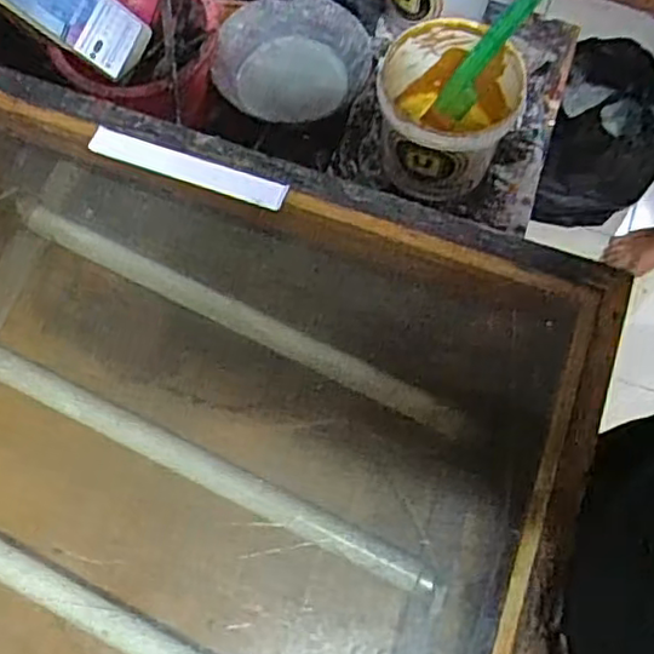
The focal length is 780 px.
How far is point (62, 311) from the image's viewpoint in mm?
696

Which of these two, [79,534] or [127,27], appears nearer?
[79,534]

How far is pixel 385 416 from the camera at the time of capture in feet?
2.072

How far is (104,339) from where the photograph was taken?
68.5 cm

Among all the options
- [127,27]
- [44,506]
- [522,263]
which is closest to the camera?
[522,263]

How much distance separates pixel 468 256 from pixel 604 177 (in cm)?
98.3

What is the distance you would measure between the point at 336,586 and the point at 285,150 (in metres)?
0.405

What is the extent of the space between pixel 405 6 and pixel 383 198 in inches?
11.50

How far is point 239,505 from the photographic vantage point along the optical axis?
61.1 centimetres

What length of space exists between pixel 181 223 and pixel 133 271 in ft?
0.264

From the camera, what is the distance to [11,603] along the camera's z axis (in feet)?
1.987

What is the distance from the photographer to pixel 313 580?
592mm

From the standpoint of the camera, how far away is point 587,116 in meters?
1.394

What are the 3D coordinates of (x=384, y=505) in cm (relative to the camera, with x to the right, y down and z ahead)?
(4.4, 13.9, 61.4)

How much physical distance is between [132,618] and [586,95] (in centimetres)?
127.9

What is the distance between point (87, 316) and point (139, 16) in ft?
0.983

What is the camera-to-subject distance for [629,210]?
1.497m

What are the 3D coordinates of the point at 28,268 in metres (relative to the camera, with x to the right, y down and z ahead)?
(-0.271, -0.053, 0.697)

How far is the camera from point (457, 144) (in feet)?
2.165

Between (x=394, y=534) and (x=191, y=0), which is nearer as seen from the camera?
(x=394, y=534)

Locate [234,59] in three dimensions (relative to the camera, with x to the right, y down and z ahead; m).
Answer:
(-0.094, -0.271, 0.781)

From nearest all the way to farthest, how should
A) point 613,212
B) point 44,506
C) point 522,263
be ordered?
point 522,263 → point 44,506 → point 613,212
